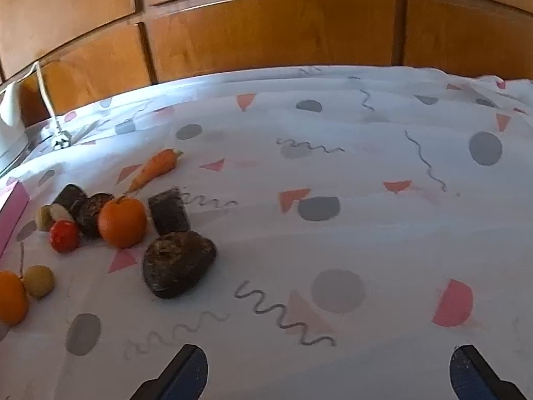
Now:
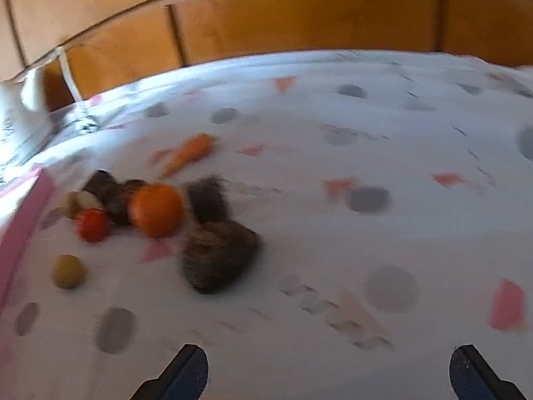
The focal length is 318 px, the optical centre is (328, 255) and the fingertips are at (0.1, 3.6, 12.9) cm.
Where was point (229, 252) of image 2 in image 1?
[189, 260]
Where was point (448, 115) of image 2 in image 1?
[402, 126]
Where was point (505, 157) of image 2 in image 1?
[458, 164]
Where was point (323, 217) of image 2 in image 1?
[277, 226]
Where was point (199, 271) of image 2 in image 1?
[161, 278]
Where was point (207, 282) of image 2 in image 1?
[167, 288]
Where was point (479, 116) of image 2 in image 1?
[434, 126]
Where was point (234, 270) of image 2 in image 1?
[192, 276]
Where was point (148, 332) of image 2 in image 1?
[113, 335]
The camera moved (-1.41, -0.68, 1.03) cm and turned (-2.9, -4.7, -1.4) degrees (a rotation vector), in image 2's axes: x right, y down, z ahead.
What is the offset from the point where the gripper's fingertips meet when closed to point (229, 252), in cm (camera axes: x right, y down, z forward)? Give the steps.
Same point in image 1: (189, 260)
Lens distortion: too large to triangulate
Depth by eye: about 16.5 cm
Right of the camera: about -5.3 cm
Down from the camera: about -0.2 cm
From the fingertips = (right, down, depth) - fingertips = (-5.3, -0.2, 16.5) - (0.1, 3.6, 12.9) = (-5.4, -3.8, 3.6) cm
Is that point where the fingertips would close? no
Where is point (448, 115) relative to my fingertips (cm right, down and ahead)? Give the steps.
Same point in image 1: (402, 126)
Lens distortion: too large to triangulate
Depth by eye: about 24.5 cm
Right of the camera: about 10.5 cm
Down from the camera: about -12.2 cm
From the fingertips = (right, down, depth) - fingertips = (10.5, -12.2, 24.5) - (0.1, 3.6, 12.9) = (10.4, -15.8, 11.6) cm
Is that point where the fingertips would close? no
